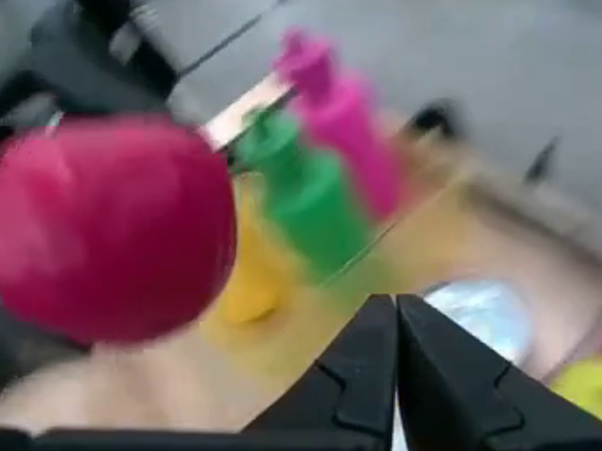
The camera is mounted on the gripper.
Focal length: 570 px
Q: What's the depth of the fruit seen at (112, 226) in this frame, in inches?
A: About 5.4 inches
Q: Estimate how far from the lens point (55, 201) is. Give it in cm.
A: About 13.3 centimeters
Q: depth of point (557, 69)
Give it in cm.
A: About 185.2 centimeters
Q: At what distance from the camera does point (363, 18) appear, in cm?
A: About 263.0 centimeters
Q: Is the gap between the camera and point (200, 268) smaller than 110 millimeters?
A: No
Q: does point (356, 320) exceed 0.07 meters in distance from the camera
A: Yes
